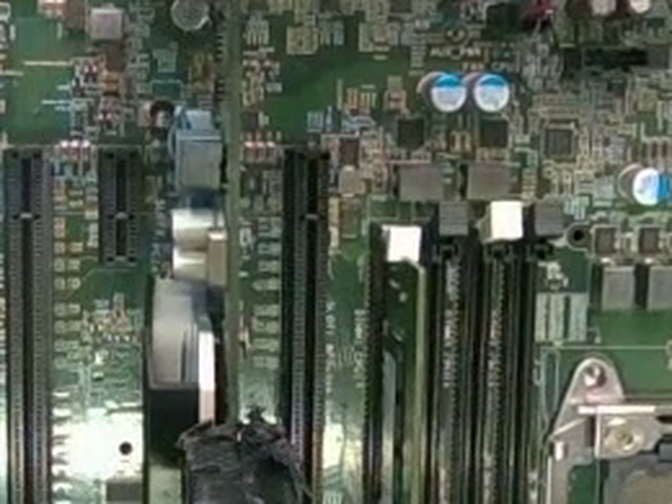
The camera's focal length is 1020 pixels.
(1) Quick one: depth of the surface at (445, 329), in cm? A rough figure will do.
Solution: Estimated at 24 centimetres.
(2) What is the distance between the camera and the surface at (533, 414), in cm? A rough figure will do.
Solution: 25 centimetres, roughly.
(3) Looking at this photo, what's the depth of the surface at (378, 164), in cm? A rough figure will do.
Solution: The depth is 23 centimetres.
